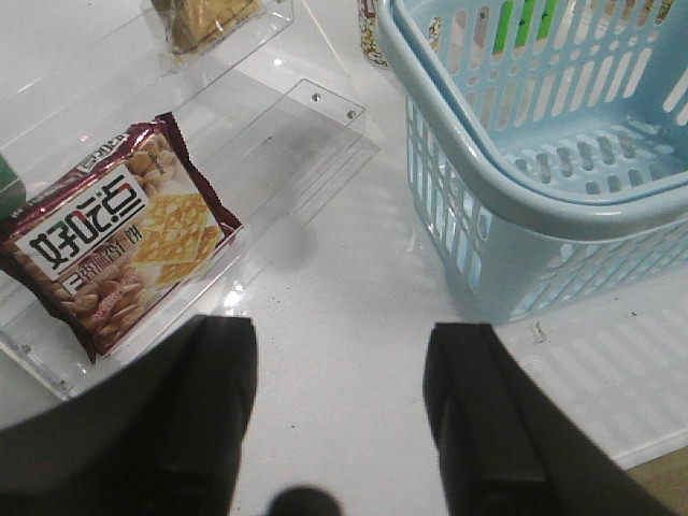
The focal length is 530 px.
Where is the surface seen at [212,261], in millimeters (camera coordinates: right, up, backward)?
(-109, -23, -435)

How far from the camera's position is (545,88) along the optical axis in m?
0.476

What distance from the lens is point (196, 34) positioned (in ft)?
1.360

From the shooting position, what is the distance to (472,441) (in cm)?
7.9

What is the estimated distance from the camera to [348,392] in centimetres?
38.2

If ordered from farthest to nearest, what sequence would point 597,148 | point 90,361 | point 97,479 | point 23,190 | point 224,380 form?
1. point 597,148
2. point 90,361
3. point 23,190
4. point 224,380
5. point 97,479

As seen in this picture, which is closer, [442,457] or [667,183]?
[442,457]

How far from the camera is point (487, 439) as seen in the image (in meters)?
0.078

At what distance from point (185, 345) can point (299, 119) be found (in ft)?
1.539

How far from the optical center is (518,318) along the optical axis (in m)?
0.405

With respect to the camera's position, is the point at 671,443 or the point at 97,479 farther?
the point at 671,443

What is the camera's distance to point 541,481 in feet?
0.229

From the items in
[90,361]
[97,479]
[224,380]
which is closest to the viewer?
[97,479]

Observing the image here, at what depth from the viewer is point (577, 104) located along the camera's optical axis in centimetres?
50.0

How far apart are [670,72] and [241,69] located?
0.430 metres

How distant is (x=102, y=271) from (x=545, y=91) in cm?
39.7

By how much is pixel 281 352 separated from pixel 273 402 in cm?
3.8

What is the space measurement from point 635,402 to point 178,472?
38.6cm

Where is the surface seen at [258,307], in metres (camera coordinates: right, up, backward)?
(-0.069, -0.059, -0.423)

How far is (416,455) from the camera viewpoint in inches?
14.03

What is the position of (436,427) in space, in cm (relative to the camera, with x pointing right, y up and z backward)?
(1.8, -3.7, -10.2)

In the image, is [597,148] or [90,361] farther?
[597,148]

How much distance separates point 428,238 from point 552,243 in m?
0.173
